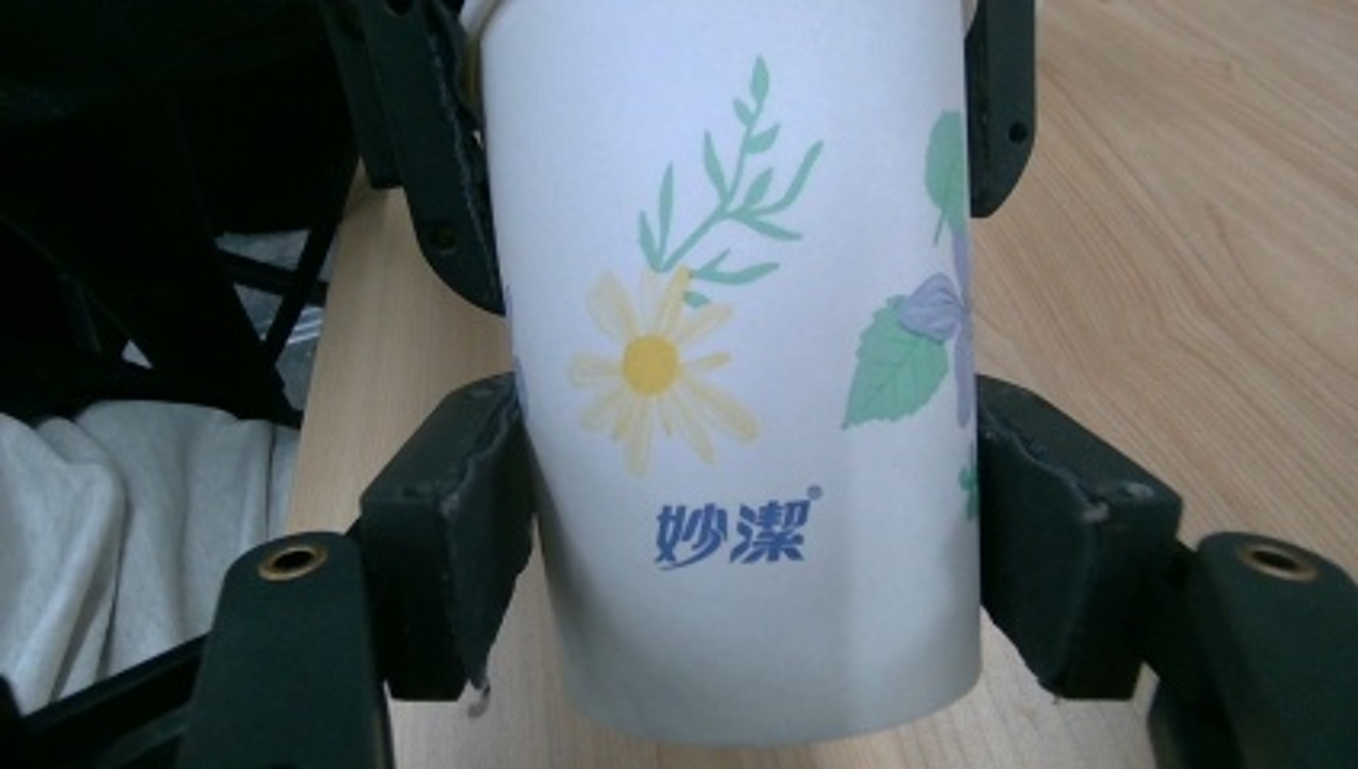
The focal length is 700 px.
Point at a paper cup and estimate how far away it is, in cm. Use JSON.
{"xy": [728, 136], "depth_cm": 6.4}
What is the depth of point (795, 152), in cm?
6.5
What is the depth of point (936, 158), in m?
0.07
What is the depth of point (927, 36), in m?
0.07
